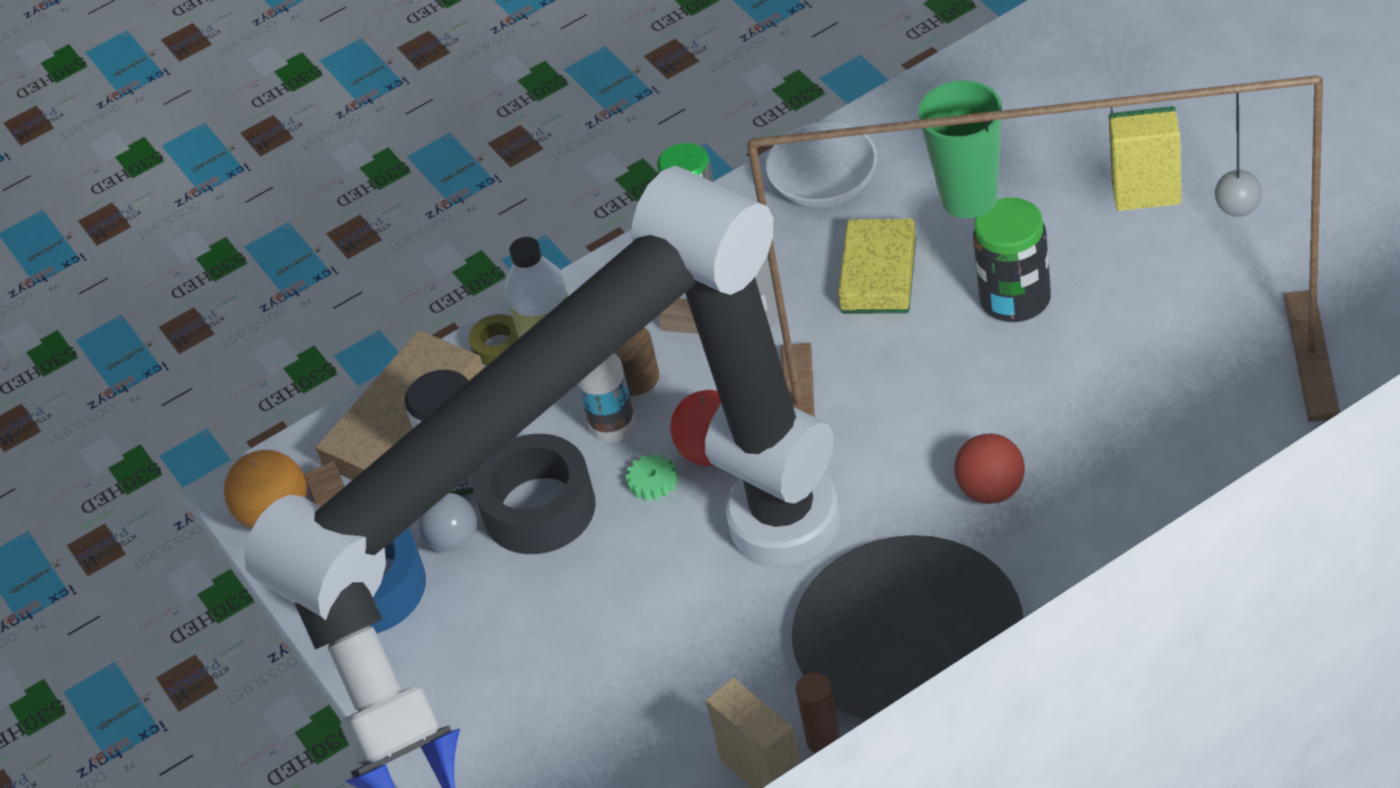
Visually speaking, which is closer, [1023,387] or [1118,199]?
[1118,199]

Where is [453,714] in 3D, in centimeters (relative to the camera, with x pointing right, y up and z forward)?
(-22.8, -29.6, 265.5)

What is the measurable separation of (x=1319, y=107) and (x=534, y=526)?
32.38 inches

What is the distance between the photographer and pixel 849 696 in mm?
2588

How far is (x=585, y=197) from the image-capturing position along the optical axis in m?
4.313

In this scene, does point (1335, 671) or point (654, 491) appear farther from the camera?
point (654, 491)

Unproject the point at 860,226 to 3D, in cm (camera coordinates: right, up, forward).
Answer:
(16.4, 17.1, 294.3)

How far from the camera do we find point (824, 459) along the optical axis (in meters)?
2.657

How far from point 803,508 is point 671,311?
32.3 cm

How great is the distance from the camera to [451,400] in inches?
94.93

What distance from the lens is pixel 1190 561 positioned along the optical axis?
224.6 cm

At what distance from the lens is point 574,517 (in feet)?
9.018

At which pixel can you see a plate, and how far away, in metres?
(898, 617), 2.649 metres

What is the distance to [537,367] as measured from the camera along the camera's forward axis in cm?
238.9

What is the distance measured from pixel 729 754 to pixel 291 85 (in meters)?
2.282

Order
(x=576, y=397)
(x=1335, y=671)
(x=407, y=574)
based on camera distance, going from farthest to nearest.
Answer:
(x=576, y=397) > (x=407, y=574) > (x=1335, y=671)

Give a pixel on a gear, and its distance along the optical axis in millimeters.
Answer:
(652,477), 2787 millimeters

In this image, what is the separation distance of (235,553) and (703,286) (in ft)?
2.153

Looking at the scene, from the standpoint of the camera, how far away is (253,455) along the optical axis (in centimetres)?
280.1
